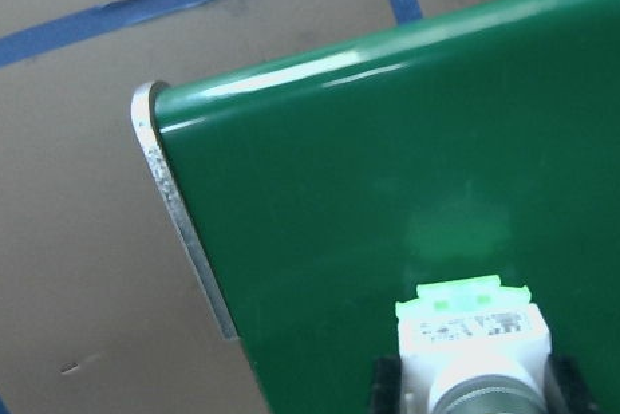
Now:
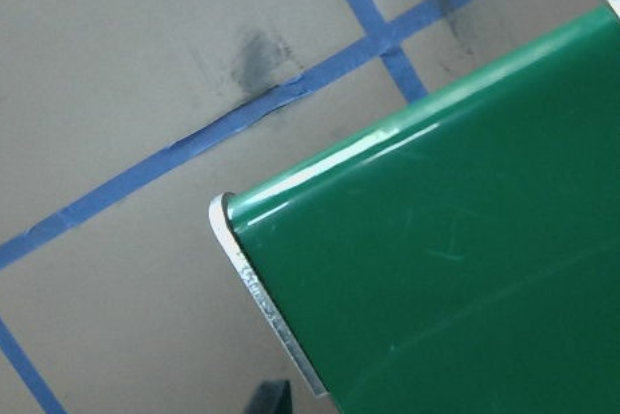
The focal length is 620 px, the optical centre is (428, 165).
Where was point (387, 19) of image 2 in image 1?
out of view
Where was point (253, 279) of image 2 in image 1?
[173, 193]
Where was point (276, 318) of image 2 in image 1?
[193, 243]
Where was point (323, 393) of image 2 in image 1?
[233, 337]
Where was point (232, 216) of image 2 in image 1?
[159, 113]
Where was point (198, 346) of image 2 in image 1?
[102, 242]
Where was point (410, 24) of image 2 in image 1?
out of view
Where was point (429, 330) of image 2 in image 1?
[370, 290]
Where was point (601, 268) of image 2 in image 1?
[580, 261]
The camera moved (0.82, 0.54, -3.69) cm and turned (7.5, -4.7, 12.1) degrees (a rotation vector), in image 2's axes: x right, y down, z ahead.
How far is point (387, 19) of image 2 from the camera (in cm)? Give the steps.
Same point in image 1: out of view, so can't triangulate
Estimated depth ~ 27.2 cm
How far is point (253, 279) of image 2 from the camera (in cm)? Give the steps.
Same point in image 1: (173, 193)
Lens distortion: small
With the camera's turn undone = (173, 193) rotated by (-7.5, 4.7, -12.1) degrees = (246, 320)
Parallax in y = 320 - 279 = 41 px
Pixels from centre = 320 - 165 = 155 px
Depth = (focal length * move down - pixels from centre * move ahead) / parallax = (620 * 0.54 - 155 * (-3.69)) / 41 = (334.8 - (-571.95)) / 41 = 906.75 / 41 = 22.1 cm
